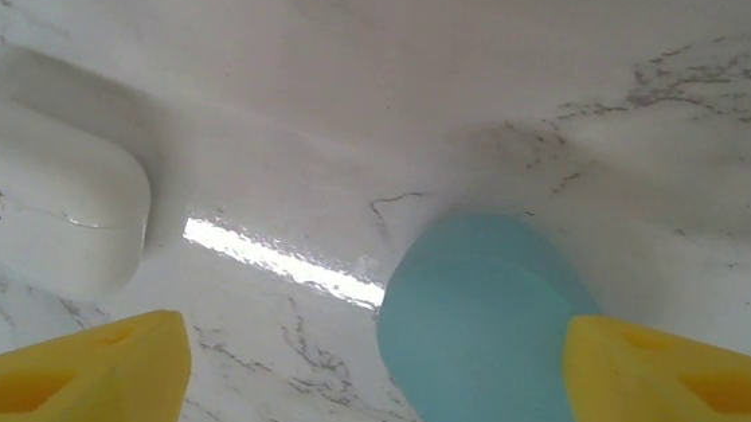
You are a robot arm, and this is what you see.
Report fingertip-to-glossy white rounded case @ column 45, row 198 range. Round it. approximately 8 centimeters
Would you say the teal-blue rounded plastic charging case @ column 481, row 324 is left or right of the gripper? right
